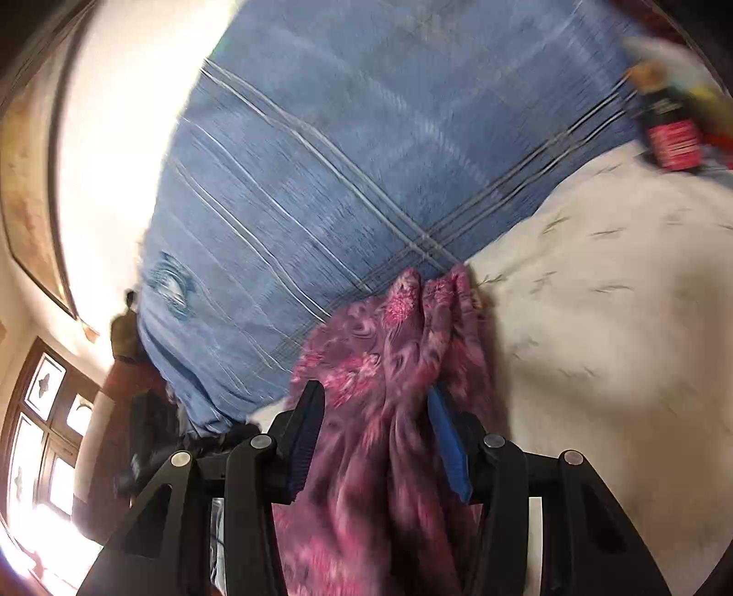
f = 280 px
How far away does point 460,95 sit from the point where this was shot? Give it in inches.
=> 5.9 inches
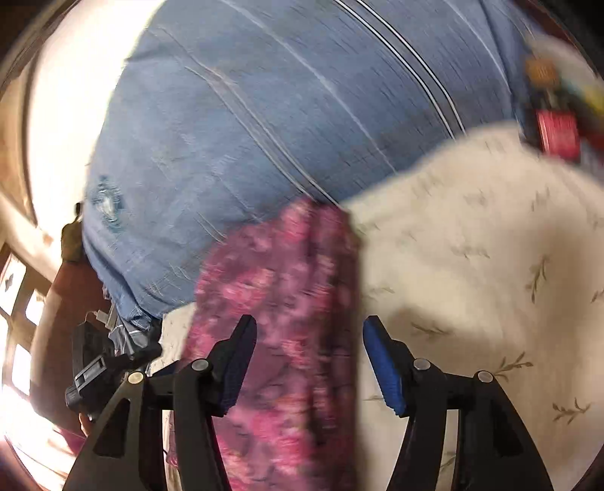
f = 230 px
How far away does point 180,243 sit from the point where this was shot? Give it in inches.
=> 13.3 inches
